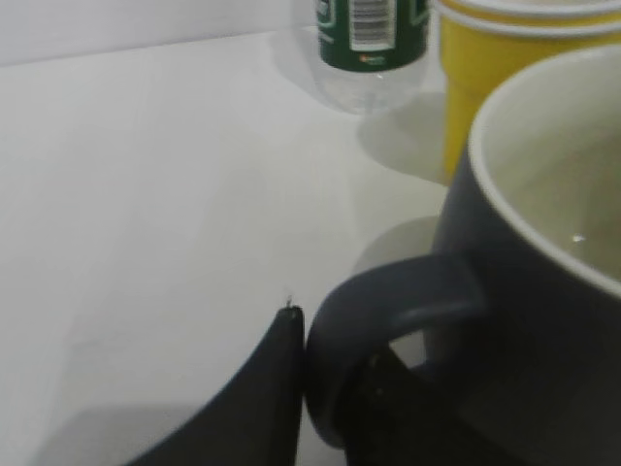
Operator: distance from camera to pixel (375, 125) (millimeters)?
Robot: 246 mm
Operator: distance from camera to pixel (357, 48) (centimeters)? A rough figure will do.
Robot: 23 cm
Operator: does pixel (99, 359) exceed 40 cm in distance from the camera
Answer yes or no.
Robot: no
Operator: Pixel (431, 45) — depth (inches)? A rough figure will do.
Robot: 11 in
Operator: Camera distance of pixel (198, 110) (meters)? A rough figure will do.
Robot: 0.27 m
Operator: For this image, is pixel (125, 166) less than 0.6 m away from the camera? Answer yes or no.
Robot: yes
